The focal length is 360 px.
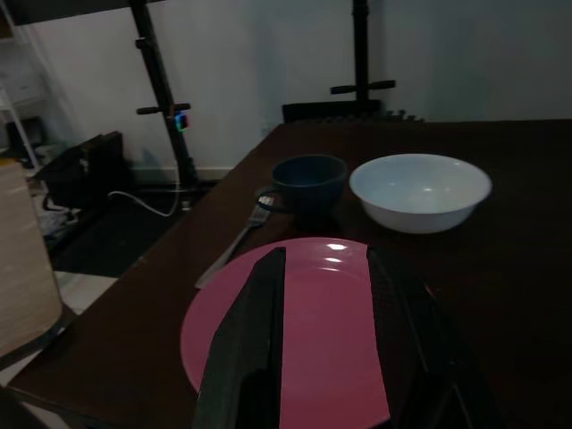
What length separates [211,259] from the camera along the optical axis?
16.48 inches

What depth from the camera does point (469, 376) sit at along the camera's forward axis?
6.4 cm

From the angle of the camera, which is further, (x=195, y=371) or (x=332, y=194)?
(x=332, y=194)

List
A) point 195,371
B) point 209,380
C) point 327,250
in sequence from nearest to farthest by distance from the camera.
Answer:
point 209,380
point 195,371
point 327,250

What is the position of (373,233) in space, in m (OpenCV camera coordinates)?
(0.099, 0.027, 0.420)

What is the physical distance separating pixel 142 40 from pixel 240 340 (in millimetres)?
1758

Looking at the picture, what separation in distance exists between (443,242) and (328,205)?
0.441ft

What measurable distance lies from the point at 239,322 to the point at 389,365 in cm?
3.5

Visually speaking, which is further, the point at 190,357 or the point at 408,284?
the point at 190,357

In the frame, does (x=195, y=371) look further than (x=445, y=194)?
No

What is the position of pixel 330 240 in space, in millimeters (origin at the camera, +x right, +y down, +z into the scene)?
(44, 31, 371)

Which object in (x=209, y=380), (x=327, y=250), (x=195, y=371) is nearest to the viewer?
(x=209, y=380)

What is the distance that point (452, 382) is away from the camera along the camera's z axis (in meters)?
0.063

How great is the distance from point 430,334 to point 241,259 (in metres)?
0.321

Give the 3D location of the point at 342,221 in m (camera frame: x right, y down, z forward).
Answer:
(0.069, 0.014, 0.451)

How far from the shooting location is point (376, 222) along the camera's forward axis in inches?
16.99

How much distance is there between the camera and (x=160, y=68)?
1.626m

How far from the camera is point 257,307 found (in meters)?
0.076

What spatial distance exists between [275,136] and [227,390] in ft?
2.460

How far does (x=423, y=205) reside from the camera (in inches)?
18.00

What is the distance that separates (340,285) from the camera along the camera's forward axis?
0.339 meters

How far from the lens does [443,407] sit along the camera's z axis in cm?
6.3
